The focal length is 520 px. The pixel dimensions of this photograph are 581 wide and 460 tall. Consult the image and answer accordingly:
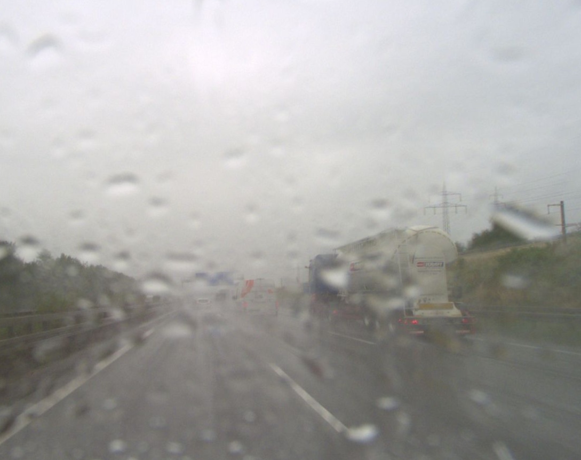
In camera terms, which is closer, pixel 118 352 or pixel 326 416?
pixel 326 416

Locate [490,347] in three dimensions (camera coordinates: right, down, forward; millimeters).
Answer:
(5813, 3590, 16697)

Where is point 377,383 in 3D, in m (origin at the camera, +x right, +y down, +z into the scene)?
(1.37, 2.55, 8.80)

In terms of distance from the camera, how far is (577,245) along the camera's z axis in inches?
1032

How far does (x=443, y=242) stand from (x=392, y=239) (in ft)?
4.93

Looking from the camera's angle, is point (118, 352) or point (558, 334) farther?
point (558, 334)

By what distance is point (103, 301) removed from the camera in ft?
78.6

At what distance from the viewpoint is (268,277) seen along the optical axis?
2801 cm

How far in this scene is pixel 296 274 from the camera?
66.1m

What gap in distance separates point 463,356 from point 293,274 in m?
49.8

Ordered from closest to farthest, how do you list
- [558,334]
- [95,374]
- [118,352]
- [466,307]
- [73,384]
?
[73,384]
[95,374]
[118,352]
[466,307]
[558,334]

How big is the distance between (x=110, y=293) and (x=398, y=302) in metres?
13.7

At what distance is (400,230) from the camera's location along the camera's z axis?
1795 centimetres

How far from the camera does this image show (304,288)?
65665mm

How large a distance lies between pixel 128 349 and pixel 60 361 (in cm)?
266

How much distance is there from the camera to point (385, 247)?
1774cm

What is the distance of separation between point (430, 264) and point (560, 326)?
609 cm

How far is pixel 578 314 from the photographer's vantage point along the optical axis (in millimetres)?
23451

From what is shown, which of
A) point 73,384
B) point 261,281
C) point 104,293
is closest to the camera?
point 73,384

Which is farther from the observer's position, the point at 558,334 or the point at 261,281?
the point at 261,281

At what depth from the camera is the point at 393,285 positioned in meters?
17.8

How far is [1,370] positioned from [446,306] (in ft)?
39.1

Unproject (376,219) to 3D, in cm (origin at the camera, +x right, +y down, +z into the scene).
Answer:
(260, -26, 1796)
